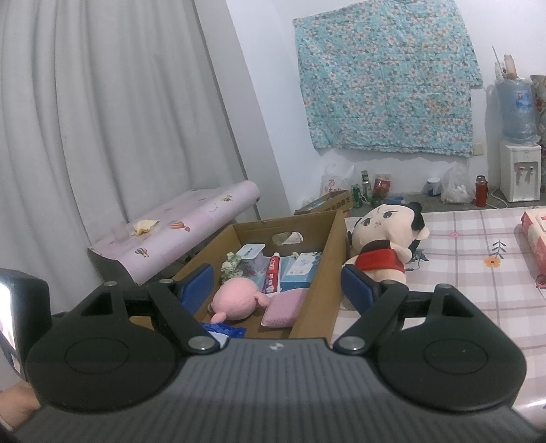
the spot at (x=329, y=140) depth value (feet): 5.8
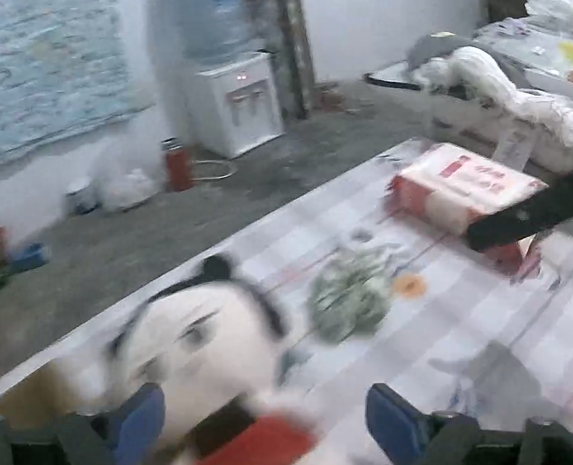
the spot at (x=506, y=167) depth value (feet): 1.6
